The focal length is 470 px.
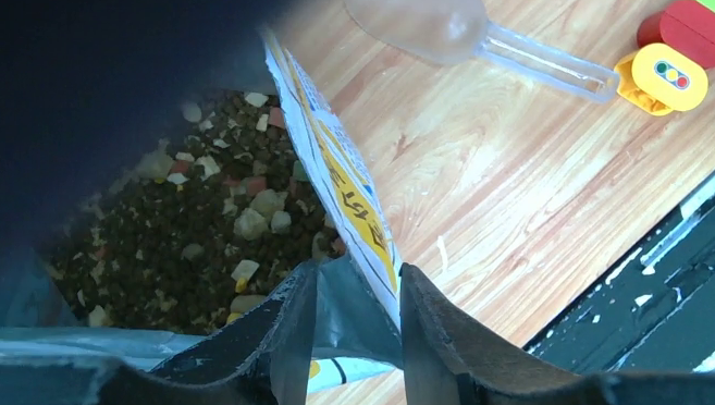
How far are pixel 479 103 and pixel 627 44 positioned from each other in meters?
0.134

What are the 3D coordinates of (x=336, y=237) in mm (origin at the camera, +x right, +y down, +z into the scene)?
(-12, 21, 283)

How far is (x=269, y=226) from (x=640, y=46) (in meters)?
0.339

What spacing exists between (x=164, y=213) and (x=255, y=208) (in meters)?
0.063

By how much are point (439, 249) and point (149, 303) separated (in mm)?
235

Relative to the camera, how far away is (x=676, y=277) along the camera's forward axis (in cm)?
40.7

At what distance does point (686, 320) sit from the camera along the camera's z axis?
1.335 ft

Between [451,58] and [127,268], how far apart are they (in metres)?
0.290

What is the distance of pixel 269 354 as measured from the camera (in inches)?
3.09

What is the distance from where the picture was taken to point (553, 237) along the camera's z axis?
40.7 cm

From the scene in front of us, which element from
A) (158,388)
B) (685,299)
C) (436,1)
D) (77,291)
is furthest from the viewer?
(685,299)

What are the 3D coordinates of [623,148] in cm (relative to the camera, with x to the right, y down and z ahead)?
(22.8, -4.6, 40.1)

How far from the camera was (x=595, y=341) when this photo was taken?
412mm

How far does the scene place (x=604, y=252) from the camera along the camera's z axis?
0.407m

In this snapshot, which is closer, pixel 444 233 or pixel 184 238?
pixel 184 238

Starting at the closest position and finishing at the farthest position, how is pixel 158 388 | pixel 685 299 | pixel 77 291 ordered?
pixel 158 388, pixel 77 291, pixel 685 299

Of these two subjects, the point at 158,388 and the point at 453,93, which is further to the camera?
the point at 453,93

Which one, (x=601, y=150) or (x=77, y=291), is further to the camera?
(x=601, y=150)

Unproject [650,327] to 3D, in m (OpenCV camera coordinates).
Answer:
(0.260, 0.111, 0.409)

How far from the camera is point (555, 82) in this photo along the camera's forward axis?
38.8 centimetres

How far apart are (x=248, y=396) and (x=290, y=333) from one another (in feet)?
0.136

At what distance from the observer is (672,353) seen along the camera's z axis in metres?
0.409

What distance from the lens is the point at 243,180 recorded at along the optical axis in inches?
12.48
